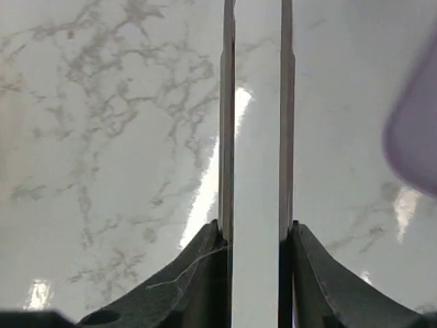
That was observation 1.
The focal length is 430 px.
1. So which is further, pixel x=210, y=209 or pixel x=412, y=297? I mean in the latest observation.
pixel x=210, y=209
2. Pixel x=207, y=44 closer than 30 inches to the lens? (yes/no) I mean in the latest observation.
yes
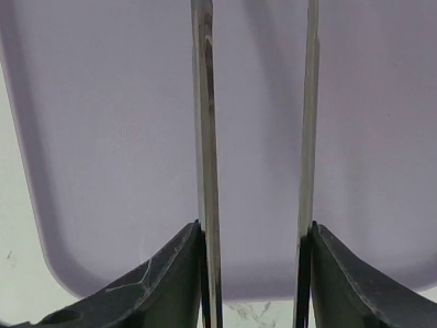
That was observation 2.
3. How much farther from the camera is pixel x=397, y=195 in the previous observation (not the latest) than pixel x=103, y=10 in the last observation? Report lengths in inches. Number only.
3.4
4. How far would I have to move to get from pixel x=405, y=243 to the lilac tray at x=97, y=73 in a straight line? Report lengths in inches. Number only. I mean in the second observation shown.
7.0
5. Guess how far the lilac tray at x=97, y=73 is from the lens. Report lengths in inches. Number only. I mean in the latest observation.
8.4
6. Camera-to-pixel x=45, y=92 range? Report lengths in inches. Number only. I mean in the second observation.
8.6
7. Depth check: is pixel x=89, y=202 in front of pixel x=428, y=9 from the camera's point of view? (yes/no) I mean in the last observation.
no
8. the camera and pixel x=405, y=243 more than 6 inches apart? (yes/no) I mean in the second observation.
yes
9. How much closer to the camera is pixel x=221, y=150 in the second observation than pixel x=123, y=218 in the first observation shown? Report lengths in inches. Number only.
6.0
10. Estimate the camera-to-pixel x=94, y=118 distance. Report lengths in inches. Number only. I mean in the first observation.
14.4
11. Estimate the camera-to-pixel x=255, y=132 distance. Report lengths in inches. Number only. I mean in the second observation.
8.3
